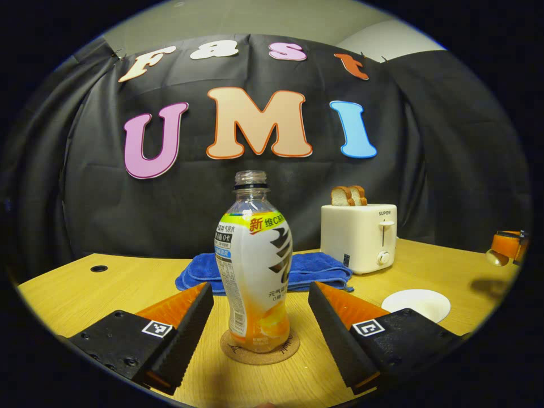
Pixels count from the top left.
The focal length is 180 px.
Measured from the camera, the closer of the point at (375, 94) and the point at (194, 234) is the point at (194, 234).
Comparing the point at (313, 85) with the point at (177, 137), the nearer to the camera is the point at (177, 137).
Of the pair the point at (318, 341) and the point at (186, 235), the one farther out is the point at (186, 235).
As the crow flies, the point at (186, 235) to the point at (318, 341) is 0.536 meters.
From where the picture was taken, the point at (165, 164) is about 0.539 meters away.
